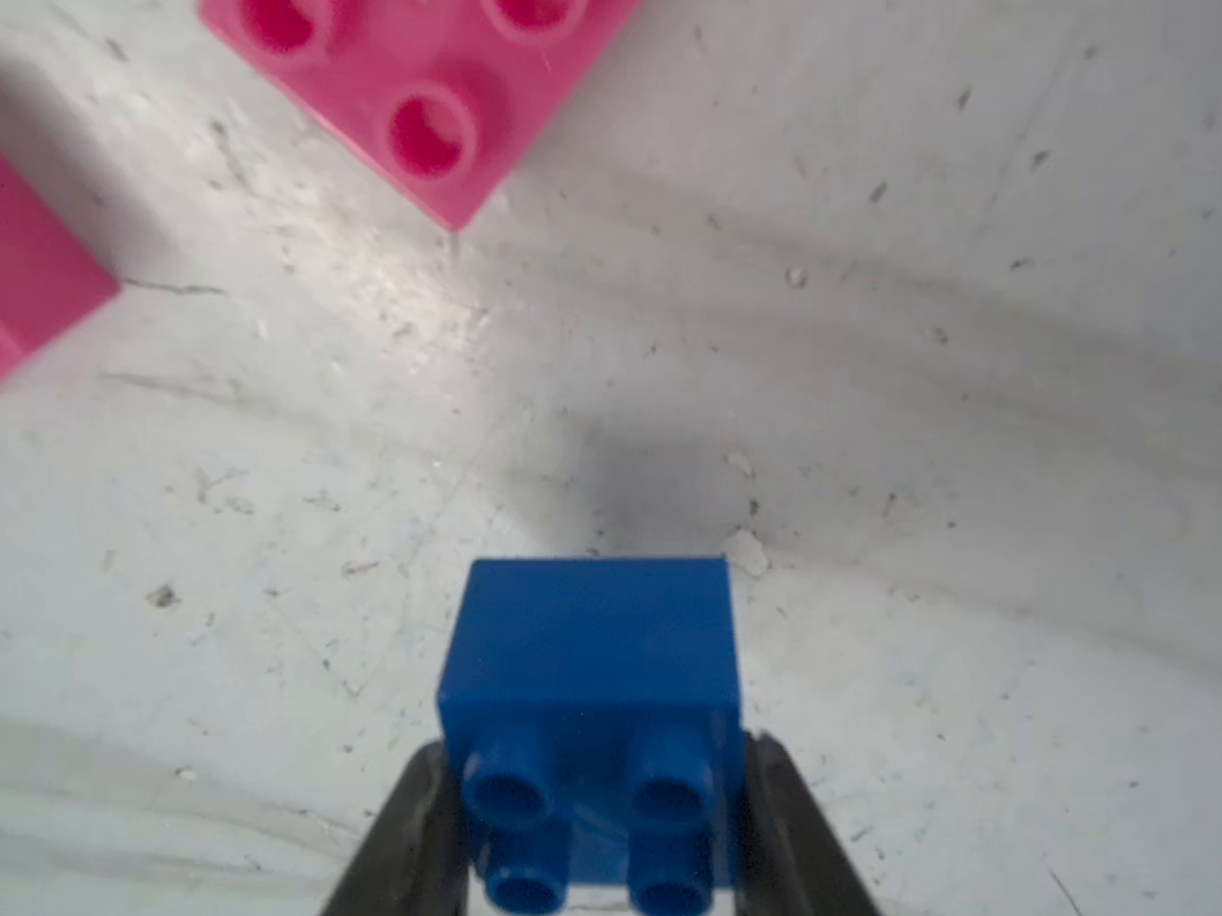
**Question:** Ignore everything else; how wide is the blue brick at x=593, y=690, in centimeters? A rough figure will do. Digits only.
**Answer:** 3

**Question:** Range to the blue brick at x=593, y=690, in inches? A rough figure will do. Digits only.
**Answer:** 3

